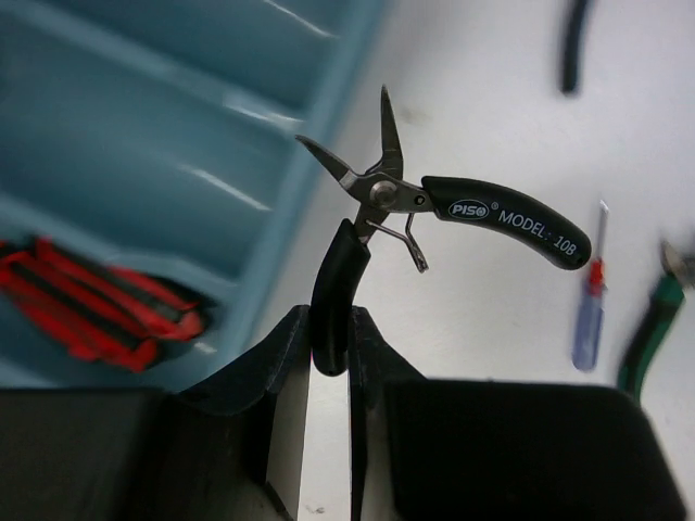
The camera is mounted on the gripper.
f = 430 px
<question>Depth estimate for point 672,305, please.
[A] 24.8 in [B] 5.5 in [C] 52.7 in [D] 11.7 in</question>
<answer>[D] 11.7 in</answer>
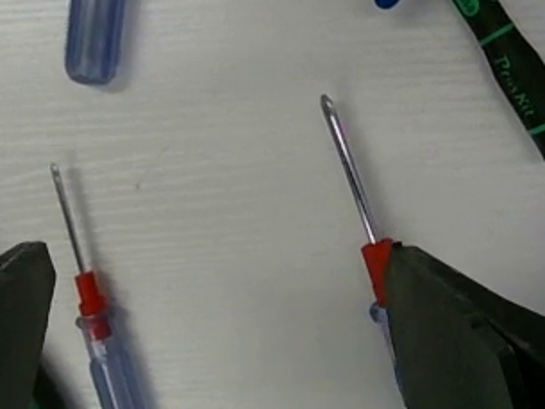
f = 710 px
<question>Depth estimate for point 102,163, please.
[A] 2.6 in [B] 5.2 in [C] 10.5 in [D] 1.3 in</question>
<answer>[C] 10.5 in</answer>
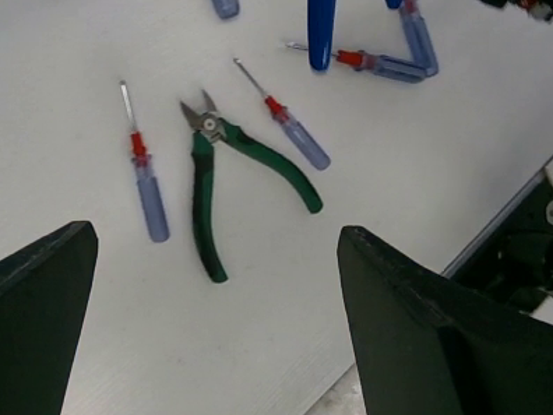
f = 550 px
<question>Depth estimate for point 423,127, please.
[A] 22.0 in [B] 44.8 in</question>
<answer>[A] 22.0 in</answer>
